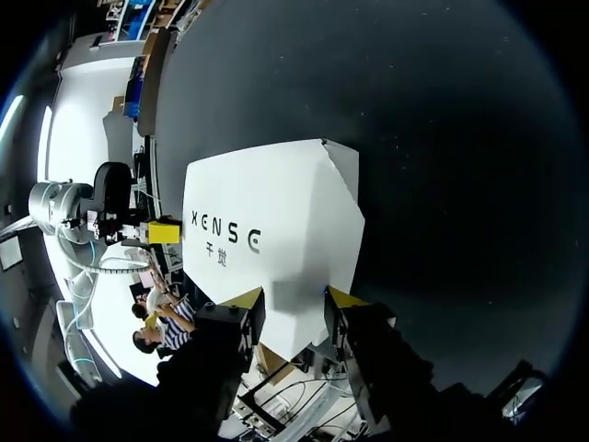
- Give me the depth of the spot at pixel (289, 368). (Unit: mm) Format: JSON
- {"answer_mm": 1217}
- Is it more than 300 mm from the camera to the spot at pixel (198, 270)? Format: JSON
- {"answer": false}
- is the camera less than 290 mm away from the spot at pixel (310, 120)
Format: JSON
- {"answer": true}
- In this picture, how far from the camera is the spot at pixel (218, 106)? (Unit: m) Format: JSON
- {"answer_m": 0.211}
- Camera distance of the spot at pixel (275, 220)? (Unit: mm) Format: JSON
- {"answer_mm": 115}
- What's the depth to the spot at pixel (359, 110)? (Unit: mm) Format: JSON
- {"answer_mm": 108}
